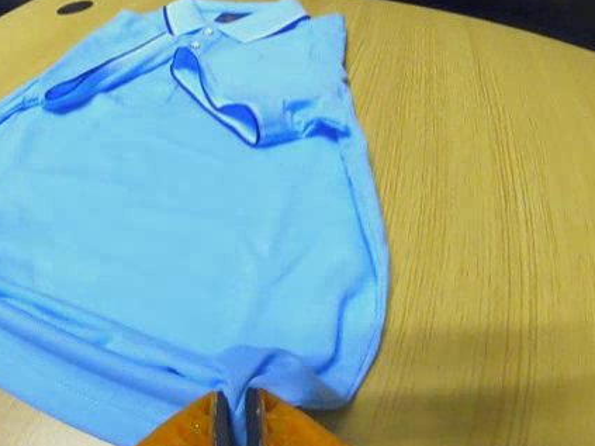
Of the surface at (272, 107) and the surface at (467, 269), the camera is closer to the surface at (467, 269).
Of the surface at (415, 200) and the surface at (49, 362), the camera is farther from the surface at (415, 200).
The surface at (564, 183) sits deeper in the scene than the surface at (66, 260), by seven centimetres.
